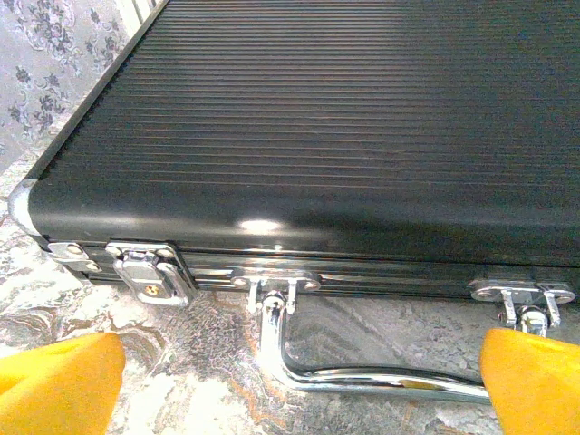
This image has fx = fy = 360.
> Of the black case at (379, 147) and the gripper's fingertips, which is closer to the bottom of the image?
the gripper's fingertips
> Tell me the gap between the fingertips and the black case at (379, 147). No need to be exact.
0.08 metres
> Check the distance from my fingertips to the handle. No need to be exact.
0.07 metres
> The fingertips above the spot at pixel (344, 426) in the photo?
yes
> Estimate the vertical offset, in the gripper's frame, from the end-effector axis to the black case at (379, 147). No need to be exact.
up: 0.04 metres
